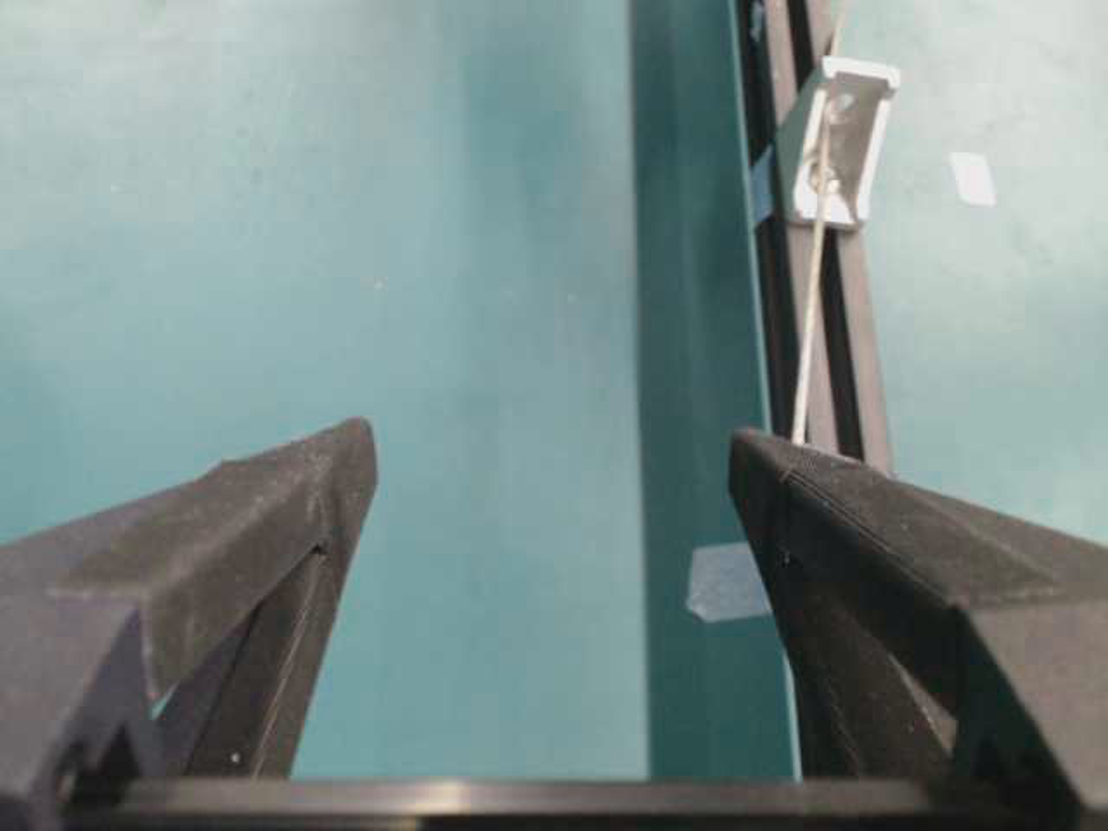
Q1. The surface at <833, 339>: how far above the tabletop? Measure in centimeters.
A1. 3.2

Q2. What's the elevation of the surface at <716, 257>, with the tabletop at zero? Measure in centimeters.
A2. 0.0

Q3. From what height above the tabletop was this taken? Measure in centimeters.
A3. 23.9

